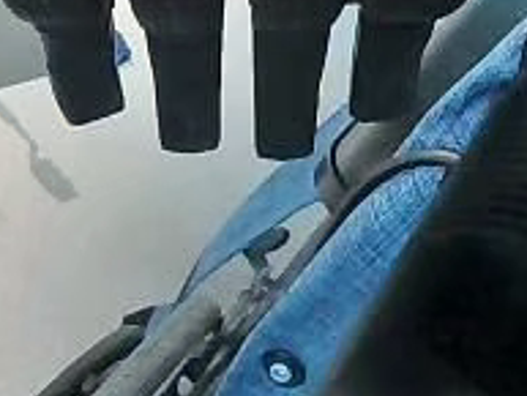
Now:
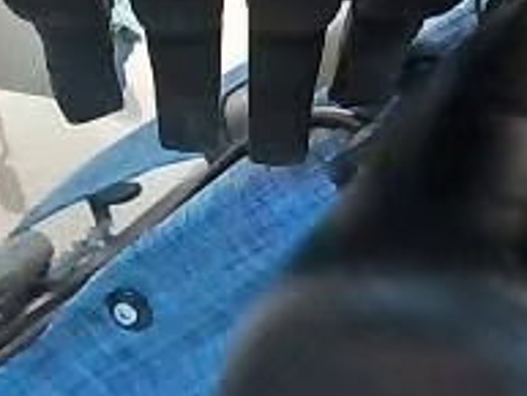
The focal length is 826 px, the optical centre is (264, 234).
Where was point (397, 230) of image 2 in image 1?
on the gripper
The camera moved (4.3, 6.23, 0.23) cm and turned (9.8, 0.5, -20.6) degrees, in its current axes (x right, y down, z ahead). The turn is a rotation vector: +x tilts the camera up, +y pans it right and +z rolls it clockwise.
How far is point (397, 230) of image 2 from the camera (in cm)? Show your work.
In image 1: it moves with the camera, so can't triangulate
Depth by eye: about 6.2 cm
